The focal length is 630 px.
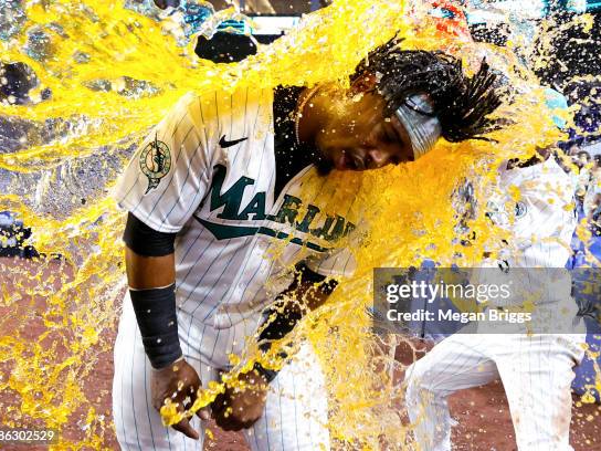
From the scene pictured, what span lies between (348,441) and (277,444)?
0.85 metres

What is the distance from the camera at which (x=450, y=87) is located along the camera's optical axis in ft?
5.58

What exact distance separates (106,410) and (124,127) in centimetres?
262

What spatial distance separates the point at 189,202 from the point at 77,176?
158 cm

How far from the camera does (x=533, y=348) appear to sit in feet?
9.44

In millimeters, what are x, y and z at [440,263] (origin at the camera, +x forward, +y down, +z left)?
(2678, 164, -600)

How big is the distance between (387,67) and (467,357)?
1.87m

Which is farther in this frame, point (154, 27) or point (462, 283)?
point (462, 283)

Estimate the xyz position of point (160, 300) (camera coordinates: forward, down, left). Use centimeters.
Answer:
(178, 21, 40)

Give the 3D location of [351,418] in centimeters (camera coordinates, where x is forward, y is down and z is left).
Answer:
(256, 79, -21)

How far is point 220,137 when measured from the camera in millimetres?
1672

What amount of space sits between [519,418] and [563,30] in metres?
2.75

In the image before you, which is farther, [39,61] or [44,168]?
[44,168]

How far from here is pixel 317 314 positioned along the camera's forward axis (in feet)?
7.15

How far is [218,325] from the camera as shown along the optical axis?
78.9 inches

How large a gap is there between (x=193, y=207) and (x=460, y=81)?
2.67ft

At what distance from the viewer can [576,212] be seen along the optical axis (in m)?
3.43

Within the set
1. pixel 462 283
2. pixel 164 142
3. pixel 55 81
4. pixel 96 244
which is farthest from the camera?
pixel 462 283

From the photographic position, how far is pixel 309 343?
2187 mm

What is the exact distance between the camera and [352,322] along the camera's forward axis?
91.1 inches

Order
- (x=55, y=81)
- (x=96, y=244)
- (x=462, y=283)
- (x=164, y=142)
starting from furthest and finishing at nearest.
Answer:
1. (x=462, y=283)
2. (x=96, y=244)
3. (x=55, y=81)
4. (x=164, y=142)

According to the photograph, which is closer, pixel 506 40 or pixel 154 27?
pixel 154 27

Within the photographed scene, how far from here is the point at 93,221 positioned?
2564 mm
